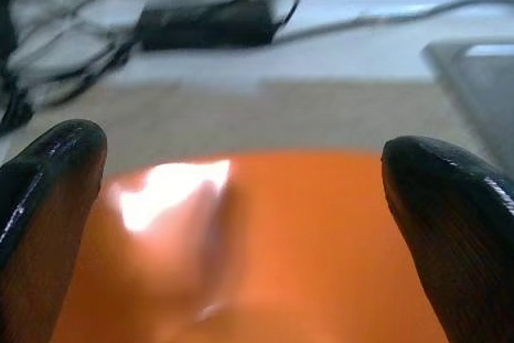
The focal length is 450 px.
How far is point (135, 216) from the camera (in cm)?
19.6
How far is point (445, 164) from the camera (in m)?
0.08
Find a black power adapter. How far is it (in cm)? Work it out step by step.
Location: (215, 25)
Edge pixels: (135, 30), (274, 22)
Span in the image = √((274 - 135)² + (30 - 22)²) = 139 px
True span ≈ 13.9 cm
Depth = focal length × true span / span in the image = 450 × 13.9 / 139 = 45.0 cm
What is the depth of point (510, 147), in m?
0.30
